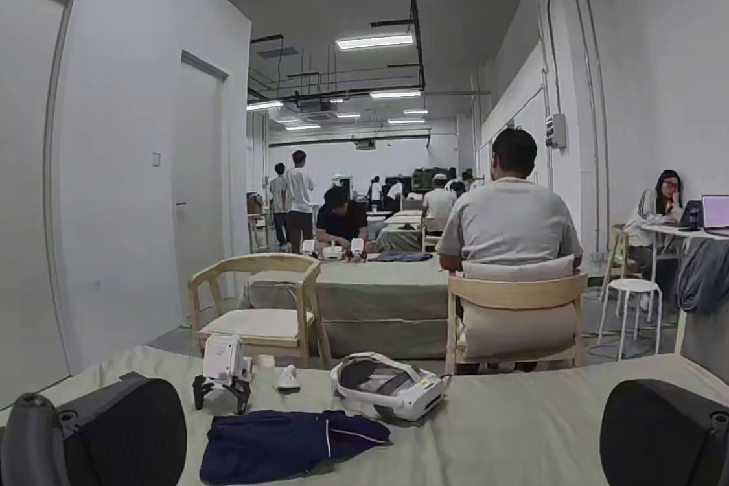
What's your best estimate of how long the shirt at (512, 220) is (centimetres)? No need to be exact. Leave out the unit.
49
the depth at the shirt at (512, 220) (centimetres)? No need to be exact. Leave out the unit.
131
